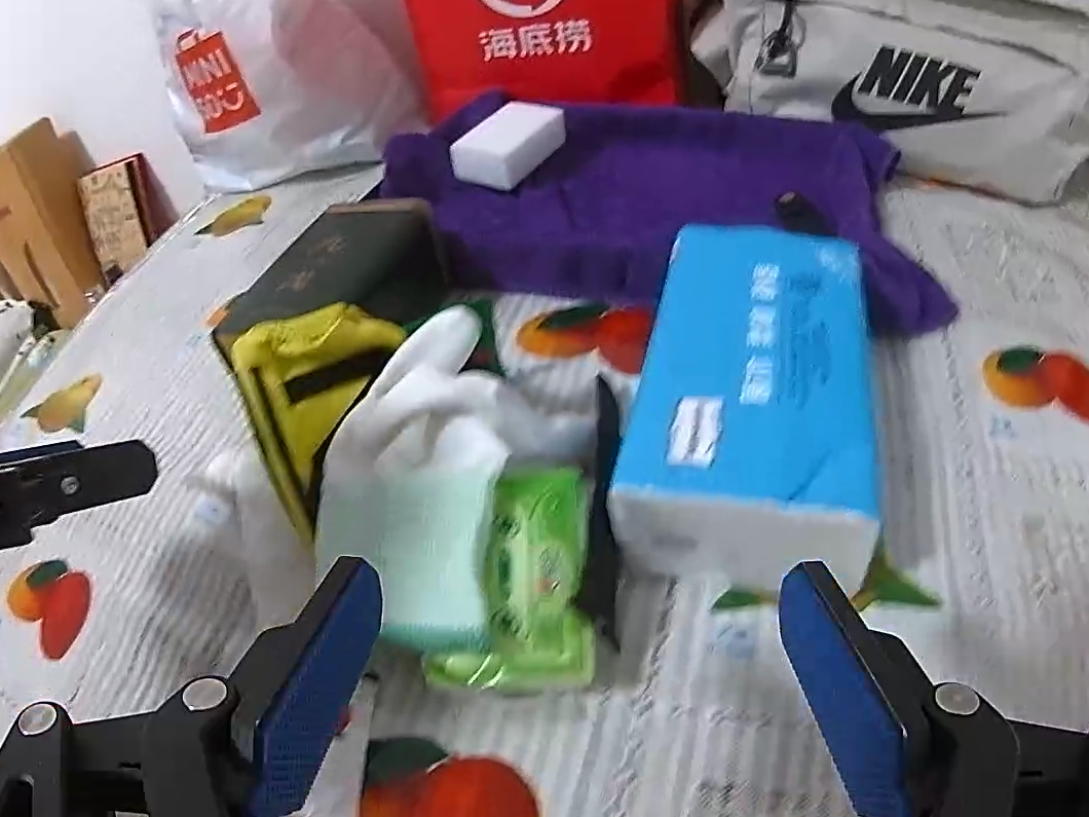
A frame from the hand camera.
the blue tissue pack at (x=748, y=455) how wide
Options: 24.6 centimeters | 14.3 centimeters | 8.4 centimeters
8.4 centimeters
what is distance of the white plastic bag at (x=279, y=79) to the camera
Options: 26.5 centimeters | 43.9 centimeters
43.9 centimeters
If you measured straight from the white block at (x=519, y=136) to the blue tissue pack at (x=748, y=455) with a ruler, what would you get?
Options: 32.6 centimeters | 47.6 centimeters
32.6 centimeters
